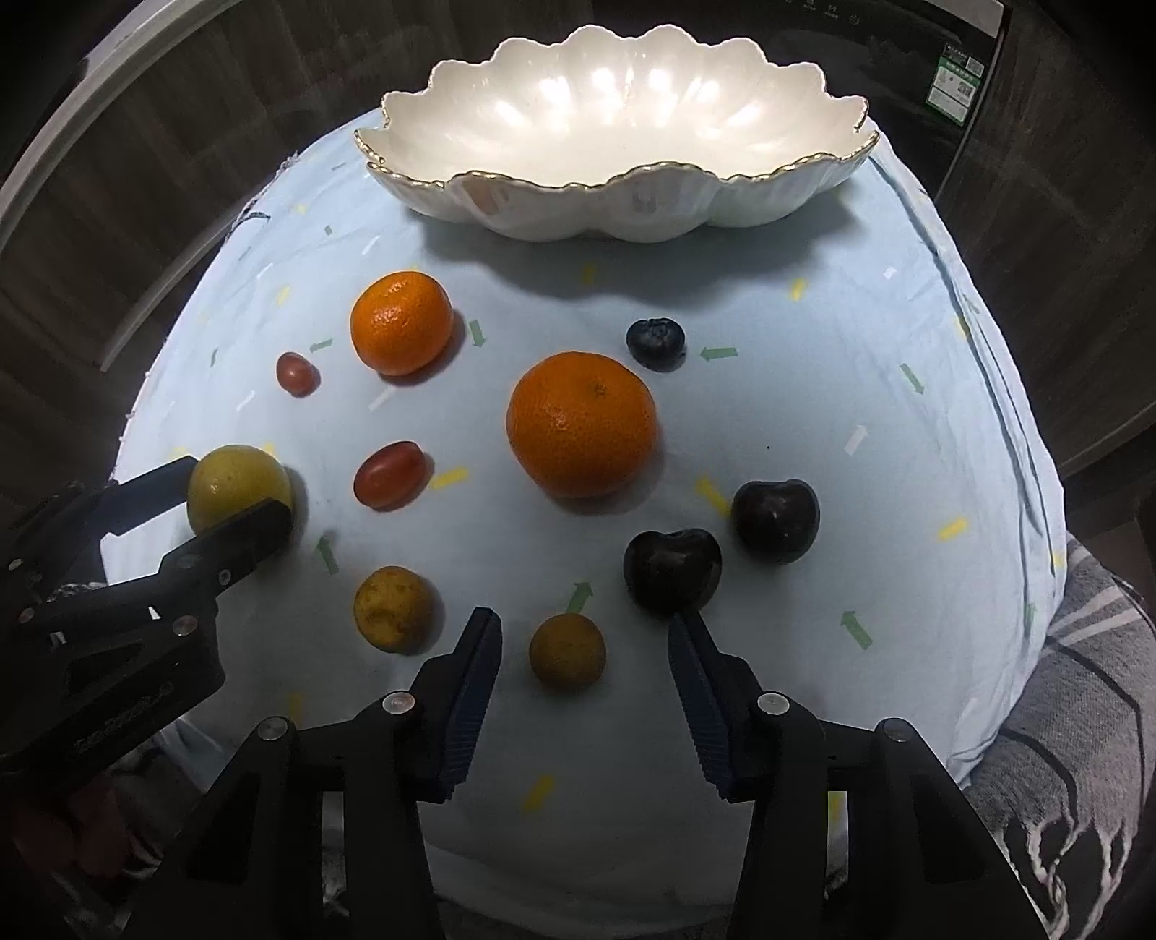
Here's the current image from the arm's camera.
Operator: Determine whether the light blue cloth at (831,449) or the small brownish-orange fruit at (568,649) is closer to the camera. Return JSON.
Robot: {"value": "small brownish-orange fruit"}
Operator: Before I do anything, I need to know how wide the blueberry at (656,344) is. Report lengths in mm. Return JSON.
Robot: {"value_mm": 22}
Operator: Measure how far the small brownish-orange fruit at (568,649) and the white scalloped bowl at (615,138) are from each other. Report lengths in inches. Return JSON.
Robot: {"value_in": 11.6}
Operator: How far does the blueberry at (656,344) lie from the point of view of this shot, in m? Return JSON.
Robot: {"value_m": 0.156}
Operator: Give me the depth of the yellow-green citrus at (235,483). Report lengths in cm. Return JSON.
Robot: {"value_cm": 12.6}
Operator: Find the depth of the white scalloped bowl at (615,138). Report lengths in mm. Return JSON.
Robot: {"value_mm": 219}
